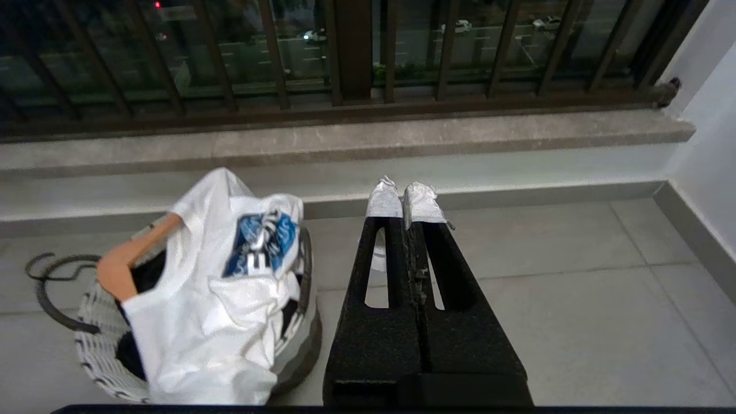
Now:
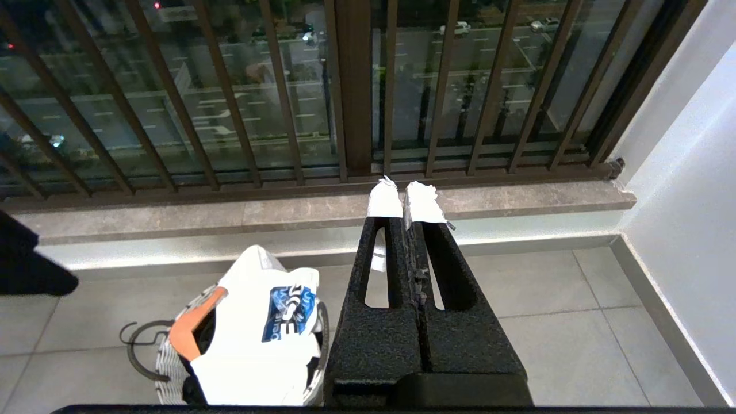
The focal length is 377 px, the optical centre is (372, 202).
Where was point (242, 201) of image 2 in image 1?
[214, 131]
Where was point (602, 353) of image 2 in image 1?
[655, 316]
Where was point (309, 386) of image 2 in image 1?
[284, 335]
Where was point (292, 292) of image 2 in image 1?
[266, 218]
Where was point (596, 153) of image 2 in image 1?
[644, 73]
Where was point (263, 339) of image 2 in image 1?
[224, 274]
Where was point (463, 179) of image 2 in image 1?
[482, 103]
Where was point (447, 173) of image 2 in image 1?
[463, 97]
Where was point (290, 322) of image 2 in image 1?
[260, 252]
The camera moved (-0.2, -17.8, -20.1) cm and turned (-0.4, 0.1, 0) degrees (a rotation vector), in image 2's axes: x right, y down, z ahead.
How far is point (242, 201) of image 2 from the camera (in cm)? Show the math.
Same point in image 1: (214, 131)
Lens distortion: small
Corrected for the turn = (214, 131) rotated by (0.4, -0.1, 0) degrees = (213, 128)
Disparity in y = 128 - 201 = -73 px
Pixels from centre = 128 - 202 = -74 px
Depth = (focal length * move down - pixels from centre * move ahead) / disparity = (377 * (-17.8) - (-74) * (-20.1)) / (-73) = (-6710.6 - 1487.4) / (-73) = -8198 / (-73) = 112.3 cm
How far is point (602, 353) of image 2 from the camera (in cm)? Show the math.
Same point in image 1: (655, 316)
Lens distortion: small
Corrected for the turn = (655, 316) rotated by (0.4, -0.1, 0) degrees = (653, 313)
Disparity in x = 653 - 602 = 51 px
Pixels from centre = 653 - 372 = 281 px
Depth = (focal length * move right - pixels from centre * move ahead) / disparity = (377 * (-0.2) - 281 * (-20.1)) / 51 = (-75.4 - (-5648.1)) / 51 = 5572.7 / 51 = 109.3 cm
